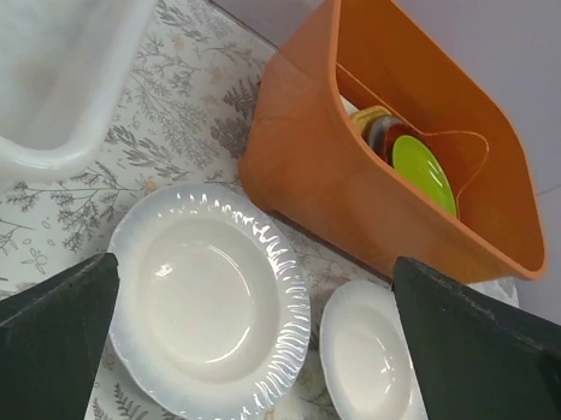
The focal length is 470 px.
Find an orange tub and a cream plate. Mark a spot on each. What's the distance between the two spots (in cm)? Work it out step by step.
Orange tub: pixel (307, 167), depth ≈ 44.8 cm
Cream plate: pixel (371, 379), depth ≈ 52.7 cm
Offset across the image ≈ 24.4 cm
Depth offset = 52.7 - 44.8 = 7.9 cm
Straight-line distance = √(offset across the image² + depth offset²) = √(24.4² + 7.9²) = 25.6 cm
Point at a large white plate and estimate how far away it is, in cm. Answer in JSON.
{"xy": [211, 330], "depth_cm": 42.4}
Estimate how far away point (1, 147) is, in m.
0.25
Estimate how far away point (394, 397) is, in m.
0.53
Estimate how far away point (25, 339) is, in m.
0.09
